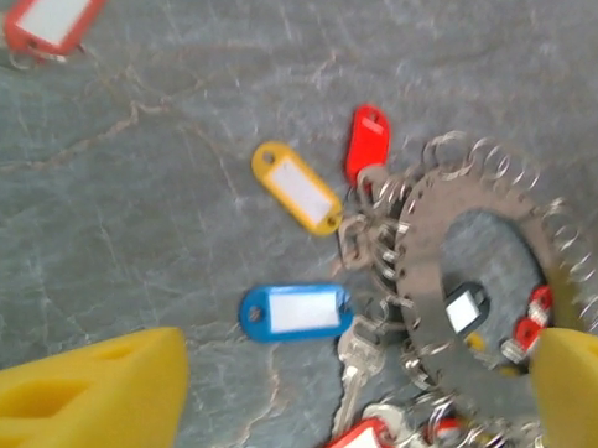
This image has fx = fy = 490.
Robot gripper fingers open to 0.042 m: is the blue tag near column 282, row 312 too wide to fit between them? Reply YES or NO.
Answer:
NO
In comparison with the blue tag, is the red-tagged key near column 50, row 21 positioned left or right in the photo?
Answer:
left
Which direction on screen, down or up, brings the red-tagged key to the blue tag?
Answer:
down
